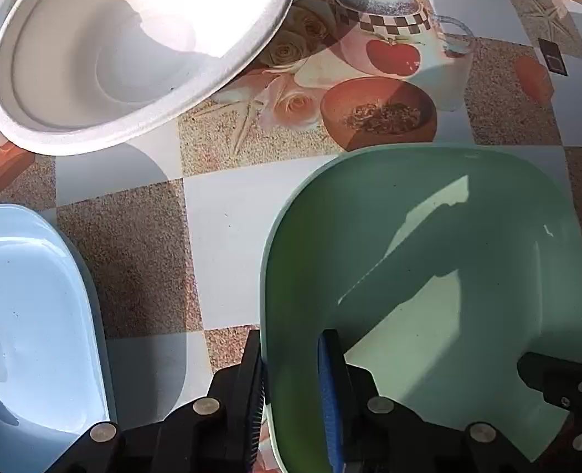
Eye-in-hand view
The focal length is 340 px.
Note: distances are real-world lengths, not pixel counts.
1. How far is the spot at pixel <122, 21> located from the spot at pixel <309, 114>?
approx 115 mm
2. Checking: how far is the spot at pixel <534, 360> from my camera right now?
Roughly 119 mm.
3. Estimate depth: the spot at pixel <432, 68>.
I'd say 140 mm.
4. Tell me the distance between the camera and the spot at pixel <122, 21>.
Roughly 138 mm.
